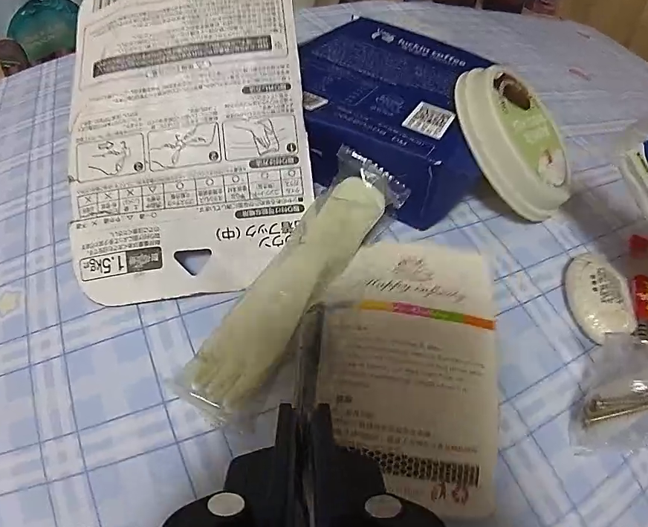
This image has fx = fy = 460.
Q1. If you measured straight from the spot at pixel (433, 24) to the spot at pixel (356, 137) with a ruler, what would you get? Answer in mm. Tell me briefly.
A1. Looks like 324 mm.

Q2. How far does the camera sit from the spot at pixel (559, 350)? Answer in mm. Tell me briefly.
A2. About 178 mm.

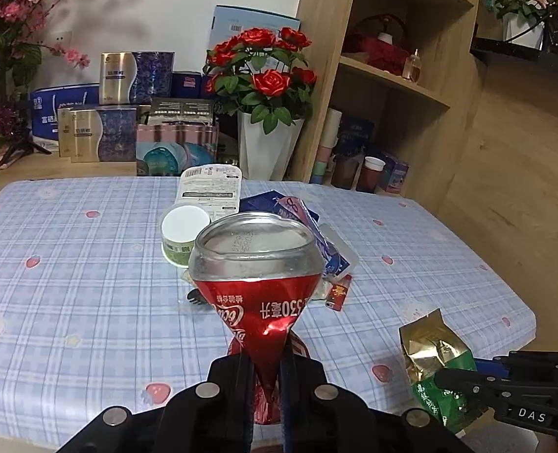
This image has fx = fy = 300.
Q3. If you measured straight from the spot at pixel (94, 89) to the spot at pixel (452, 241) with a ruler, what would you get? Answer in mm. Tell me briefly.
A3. Looks like 1140 mm.

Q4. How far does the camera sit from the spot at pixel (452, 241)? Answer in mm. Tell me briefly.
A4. About 723 mm.

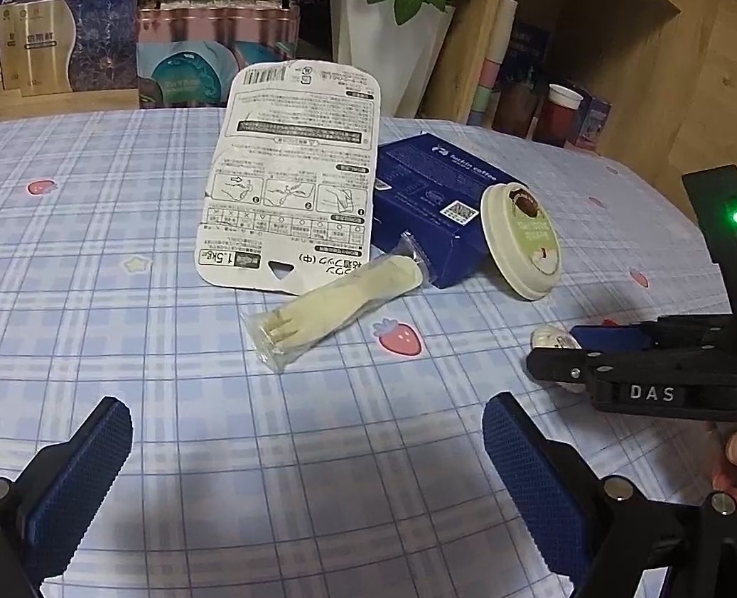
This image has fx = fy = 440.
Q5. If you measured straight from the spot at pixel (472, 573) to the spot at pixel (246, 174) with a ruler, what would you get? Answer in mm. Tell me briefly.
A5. Looks like 259 mm.

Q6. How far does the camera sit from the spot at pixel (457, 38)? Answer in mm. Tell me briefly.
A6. About 541 mm.

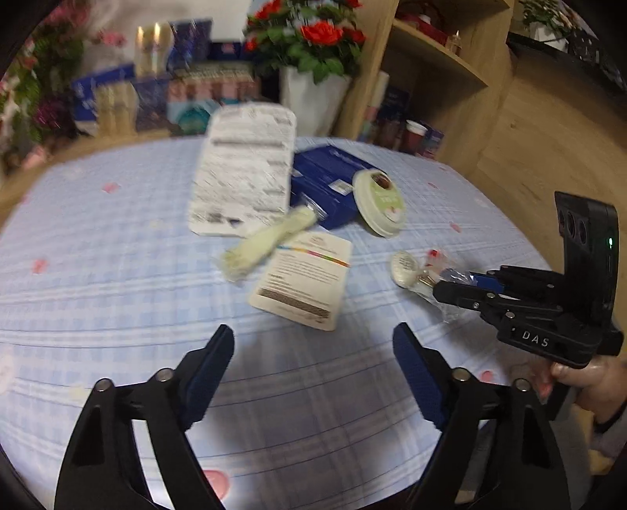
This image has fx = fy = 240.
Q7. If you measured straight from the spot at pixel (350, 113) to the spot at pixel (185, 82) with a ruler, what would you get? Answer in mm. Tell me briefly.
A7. Looks like 396 mm.

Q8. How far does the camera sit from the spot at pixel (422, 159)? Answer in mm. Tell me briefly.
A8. About 631 mm.

